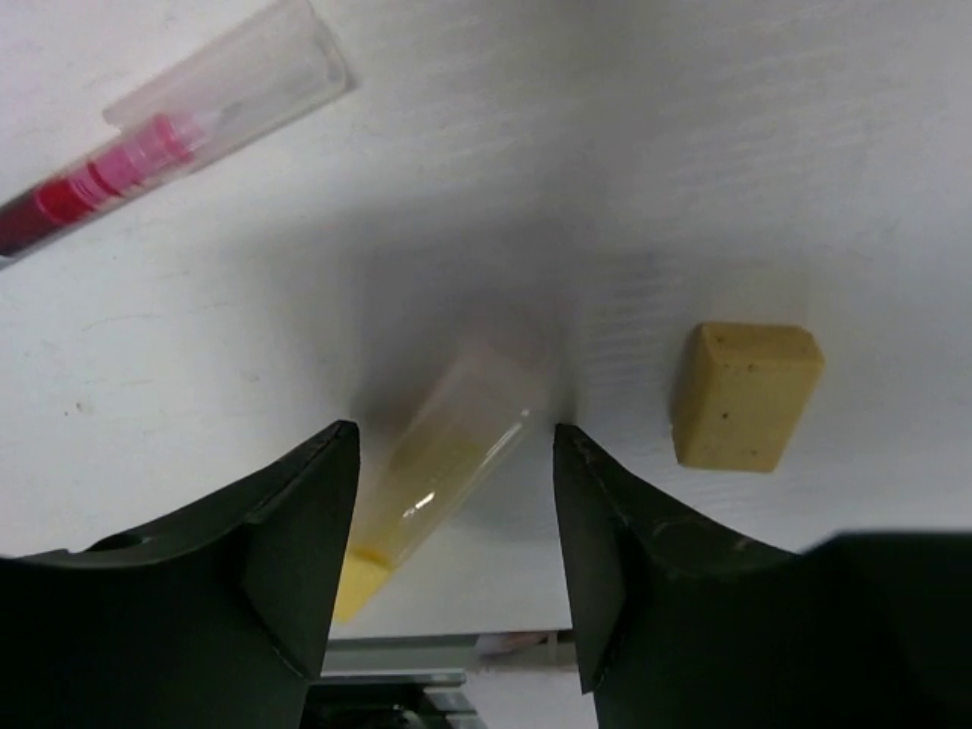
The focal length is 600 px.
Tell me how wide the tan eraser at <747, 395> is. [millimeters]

27

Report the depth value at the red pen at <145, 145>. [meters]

0.108

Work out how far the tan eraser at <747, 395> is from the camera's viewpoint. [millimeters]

122

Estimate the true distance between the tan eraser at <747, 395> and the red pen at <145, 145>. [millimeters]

126

